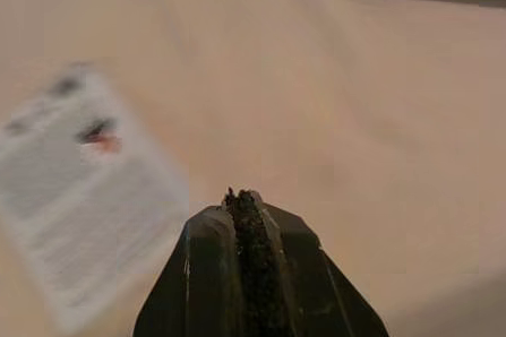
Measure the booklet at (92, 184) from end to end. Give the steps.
Actual size ≈ 12.2 cm
Endpoints: (17, 246), (151, 137)
Size in the image = sqrt((151 - 17)^2 + (246 - 137)^2) = 173 px
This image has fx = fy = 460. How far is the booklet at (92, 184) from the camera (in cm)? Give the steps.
Distance from the camera = focal length * actual size / size in the image = 460 * 12.2 / 173 = 32.4 cm
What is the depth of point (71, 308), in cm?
29.7
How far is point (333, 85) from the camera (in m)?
0.348
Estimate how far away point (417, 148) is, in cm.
31.8
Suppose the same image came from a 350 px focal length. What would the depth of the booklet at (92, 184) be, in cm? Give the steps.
Distance from the camera = focal length * actual size / size in the image = 350 * 12.2 / 173 = 24.7 cm
